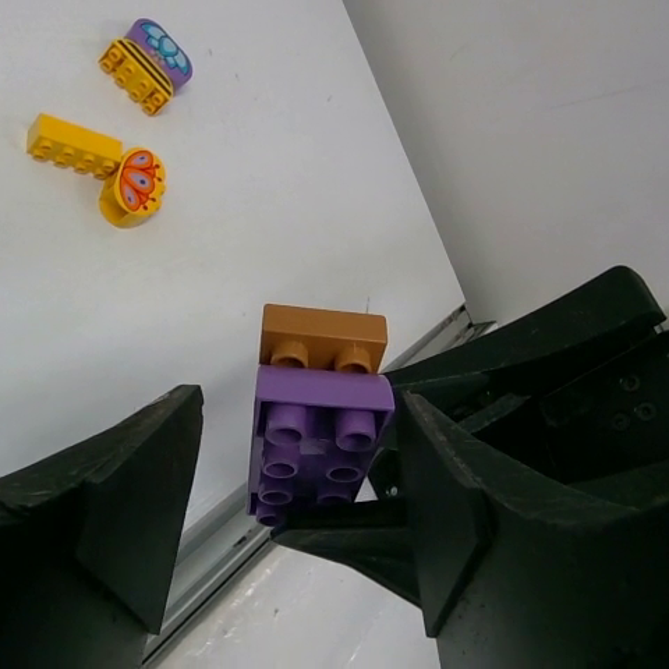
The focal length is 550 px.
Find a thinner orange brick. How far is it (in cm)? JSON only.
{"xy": [322, 335], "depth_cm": 13.7}
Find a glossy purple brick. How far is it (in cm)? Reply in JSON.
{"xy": [321, 418], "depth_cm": 13.2}
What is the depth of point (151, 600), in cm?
10.7
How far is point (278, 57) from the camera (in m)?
0.647
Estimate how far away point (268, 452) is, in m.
0.135
